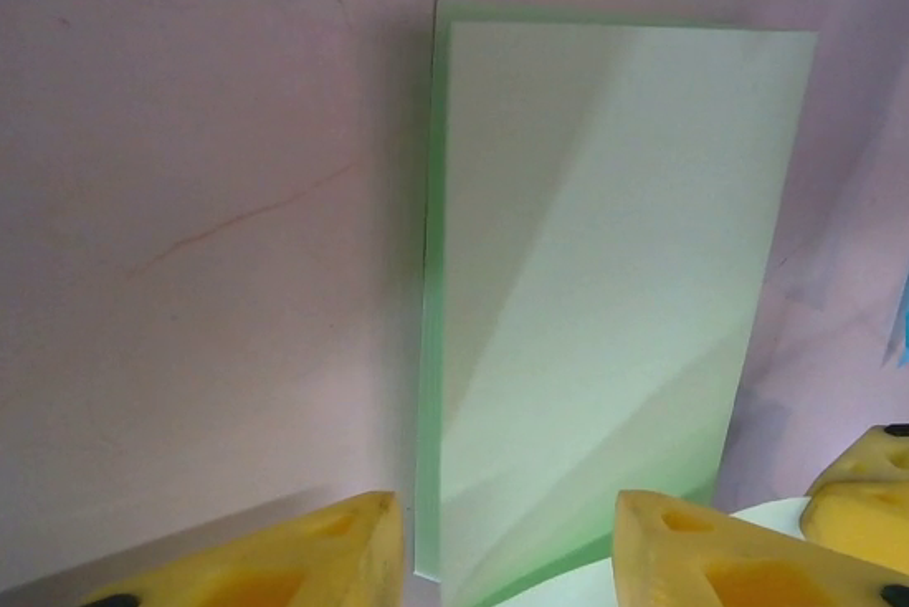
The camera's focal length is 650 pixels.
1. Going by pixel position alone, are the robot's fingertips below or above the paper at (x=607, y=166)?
In the photo, the robot's fingertips are below the paper at (x=607, y=166).
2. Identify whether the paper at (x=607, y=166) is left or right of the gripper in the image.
My answer: right.
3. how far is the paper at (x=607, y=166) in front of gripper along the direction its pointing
3.1 centimeters along the approach axis.
